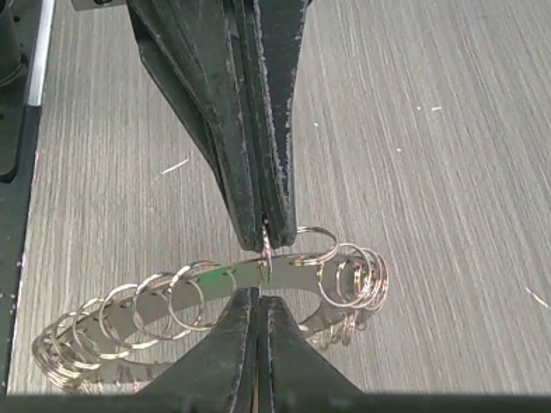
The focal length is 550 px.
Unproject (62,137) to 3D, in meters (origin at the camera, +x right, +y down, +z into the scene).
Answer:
(-0.158, -0.050, 0.406)

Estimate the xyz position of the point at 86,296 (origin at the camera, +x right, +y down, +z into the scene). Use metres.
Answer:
(-0.122, 0.058, 0.349)

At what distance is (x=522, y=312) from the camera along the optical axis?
407 mm

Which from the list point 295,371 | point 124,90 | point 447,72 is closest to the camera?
point 295,371

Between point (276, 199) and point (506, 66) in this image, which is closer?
point (276, 199)

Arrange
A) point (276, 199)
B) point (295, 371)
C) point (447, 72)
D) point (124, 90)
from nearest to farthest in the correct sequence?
point (295, 371) → point (276, 199) → point (124, 90) → point (447, 72)

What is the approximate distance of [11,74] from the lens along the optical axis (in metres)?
0.41

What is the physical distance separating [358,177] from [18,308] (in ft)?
0.87

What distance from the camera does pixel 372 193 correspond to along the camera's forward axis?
0.44 metres

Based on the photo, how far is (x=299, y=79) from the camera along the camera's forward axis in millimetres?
484

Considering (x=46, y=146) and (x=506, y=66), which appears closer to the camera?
(x=46, y=146)

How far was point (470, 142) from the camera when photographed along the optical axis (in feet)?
1.60

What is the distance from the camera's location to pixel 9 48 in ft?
1.28

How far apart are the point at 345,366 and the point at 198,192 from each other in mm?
162

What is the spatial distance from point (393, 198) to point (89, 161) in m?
0.23

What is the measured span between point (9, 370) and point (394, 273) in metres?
0.27

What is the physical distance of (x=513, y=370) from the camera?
15.03 inches

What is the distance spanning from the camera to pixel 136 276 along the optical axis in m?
0.36

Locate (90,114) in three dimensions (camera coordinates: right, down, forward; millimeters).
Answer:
(-142, -70, 422)

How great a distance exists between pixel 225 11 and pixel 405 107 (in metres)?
0.38

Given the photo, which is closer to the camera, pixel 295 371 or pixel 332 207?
pixel 295 371

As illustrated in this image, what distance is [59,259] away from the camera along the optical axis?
358 mm

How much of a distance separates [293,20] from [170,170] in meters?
0.29
